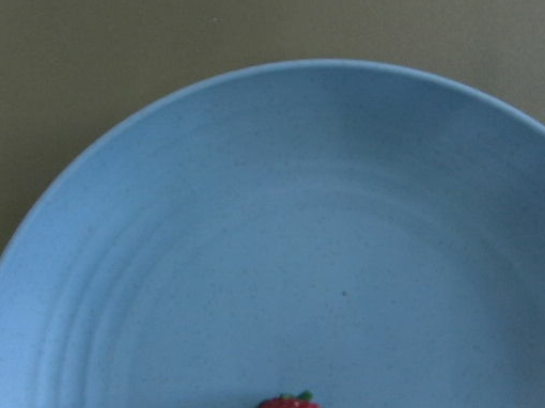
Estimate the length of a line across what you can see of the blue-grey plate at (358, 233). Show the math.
Real span: about 11.2 cm
Edge pixels: (277, 64), (277, 392)
Span in pixels = 392 - 64 = 328 px
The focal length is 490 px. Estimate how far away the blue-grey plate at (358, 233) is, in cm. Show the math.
Depth = focal length * real span / span in pixels = 490 * 11.2 / 328 = 16.7 cm
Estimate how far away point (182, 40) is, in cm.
19.5
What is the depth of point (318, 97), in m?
0.166
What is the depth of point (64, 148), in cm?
19.3
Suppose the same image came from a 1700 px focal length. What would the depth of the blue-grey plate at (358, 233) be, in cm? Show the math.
Depth = focal length * real span / span in pixels = 1700 * 11.2 / 328 = 58.0 cm
